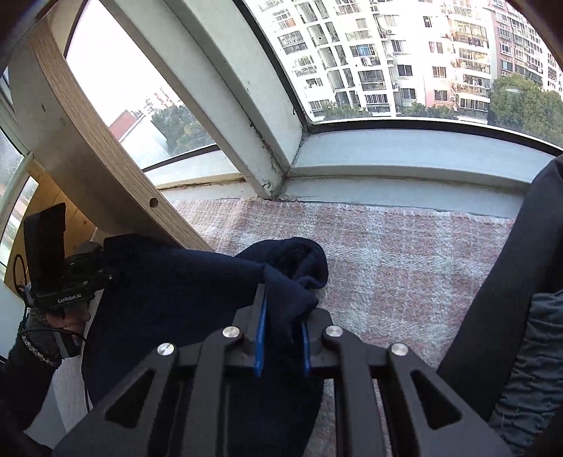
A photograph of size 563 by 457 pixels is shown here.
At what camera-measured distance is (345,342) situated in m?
0.072

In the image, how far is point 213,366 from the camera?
0.192 ft

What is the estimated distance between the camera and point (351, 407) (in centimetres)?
4.4

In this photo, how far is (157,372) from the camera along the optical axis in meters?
0.053

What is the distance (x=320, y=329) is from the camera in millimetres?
84

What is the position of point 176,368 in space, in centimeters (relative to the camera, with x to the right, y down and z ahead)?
(-3.8, 4.8, 6.0)

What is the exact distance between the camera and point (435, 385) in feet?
0.149

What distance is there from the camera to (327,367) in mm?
66

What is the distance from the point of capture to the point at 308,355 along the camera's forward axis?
0.073 m

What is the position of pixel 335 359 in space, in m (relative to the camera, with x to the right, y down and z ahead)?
(0.020, 0.046, 0.068)

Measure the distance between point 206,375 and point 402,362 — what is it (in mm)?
66

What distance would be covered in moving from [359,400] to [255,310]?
0.205 ft

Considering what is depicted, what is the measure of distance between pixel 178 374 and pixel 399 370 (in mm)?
78

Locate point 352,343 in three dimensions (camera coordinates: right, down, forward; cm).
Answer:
(2.7, 4.2, 7.2)

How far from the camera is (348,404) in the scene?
0.045 meters
